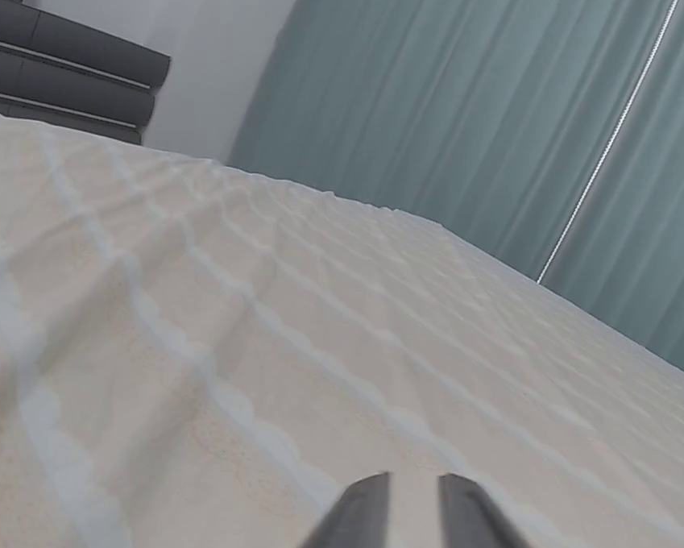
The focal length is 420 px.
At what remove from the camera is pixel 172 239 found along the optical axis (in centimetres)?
30.3

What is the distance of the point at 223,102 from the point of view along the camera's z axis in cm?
193.6

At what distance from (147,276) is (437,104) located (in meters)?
1.475

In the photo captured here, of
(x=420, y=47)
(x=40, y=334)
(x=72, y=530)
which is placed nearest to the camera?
(x=72, y=530)

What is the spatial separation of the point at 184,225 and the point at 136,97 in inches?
65.78

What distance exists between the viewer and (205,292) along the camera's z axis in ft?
0.842

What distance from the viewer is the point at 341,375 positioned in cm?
23.4

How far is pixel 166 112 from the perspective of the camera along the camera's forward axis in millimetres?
1778

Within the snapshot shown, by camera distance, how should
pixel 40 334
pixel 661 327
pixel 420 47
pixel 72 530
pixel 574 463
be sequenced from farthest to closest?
1. pixel 420 47
2. pixel 661 327
3. pixel 574 463
4. pixel 40 334
5. pixel 72 530

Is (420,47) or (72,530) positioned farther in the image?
(420,47)

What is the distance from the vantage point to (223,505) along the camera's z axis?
12.8 cm

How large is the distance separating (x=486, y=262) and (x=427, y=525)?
802 millimetres

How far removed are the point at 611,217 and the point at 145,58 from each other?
1.885m

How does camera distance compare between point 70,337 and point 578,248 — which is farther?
point 578,248

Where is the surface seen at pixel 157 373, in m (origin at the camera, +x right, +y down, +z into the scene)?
(-0.079, 0.042, 0.172)

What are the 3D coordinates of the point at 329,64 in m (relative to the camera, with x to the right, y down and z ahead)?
(-0.075, -0.943, 1.776)

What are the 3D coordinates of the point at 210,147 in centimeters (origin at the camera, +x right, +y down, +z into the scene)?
(-66.4, -62.0, 202.8)

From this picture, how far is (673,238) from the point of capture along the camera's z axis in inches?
40.34

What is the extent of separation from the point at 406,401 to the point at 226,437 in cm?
11.3

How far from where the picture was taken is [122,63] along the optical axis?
1543 mm

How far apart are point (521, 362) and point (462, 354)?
84 millimetres

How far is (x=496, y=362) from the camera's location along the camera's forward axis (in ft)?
1.141

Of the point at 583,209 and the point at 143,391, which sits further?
the point at 583,209
